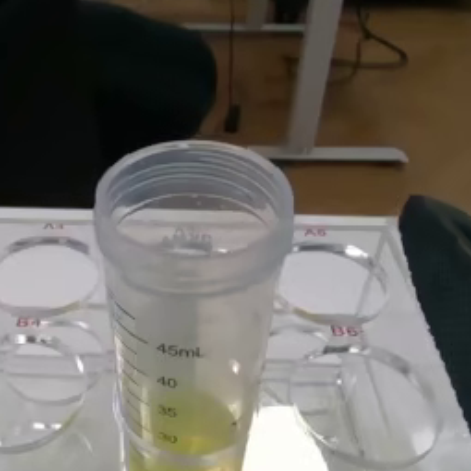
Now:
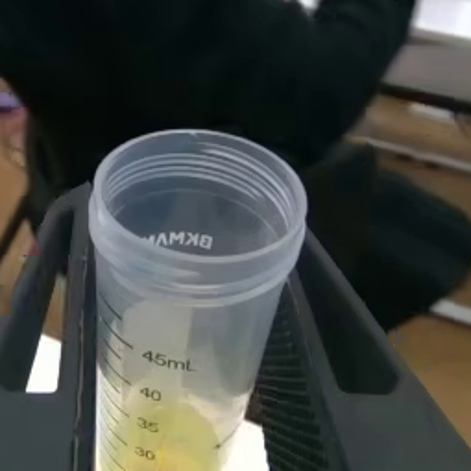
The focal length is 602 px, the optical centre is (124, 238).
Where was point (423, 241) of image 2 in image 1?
[157, 65]
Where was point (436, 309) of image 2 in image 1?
hidden
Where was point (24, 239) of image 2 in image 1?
out of view
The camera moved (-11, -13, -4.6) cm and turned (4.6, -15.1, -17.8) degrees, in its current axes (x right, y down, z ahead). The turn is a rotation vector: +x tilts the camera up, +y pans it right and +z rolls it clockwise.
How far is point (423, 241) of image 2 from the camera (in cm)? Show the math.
Same point in image 1: (157, 65)
Lens distortion: small
Corrected for the turn = (157, 65) rotated by (-4.6, 15.1, 17.8) degrees = (365, 151)
Disparity in y = 151 − 241 = -90 px
Pixels from centre = 151 − 238 = -87 px
Depth = (focal length × move down − pixels from centre × move ahead) ÷ disparity = (602 × (-13) − (-87) × (-4.6)) ÷ (-90) = (-7826 − 400.2) ÷ (-90) = -8226.2 ÷ (-90) = 91.4 cm
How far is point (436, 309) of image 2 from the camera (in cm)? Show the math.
Same point in image 1: hidden, so can't triangulate
Estimated depth ≈ 153.6 cm
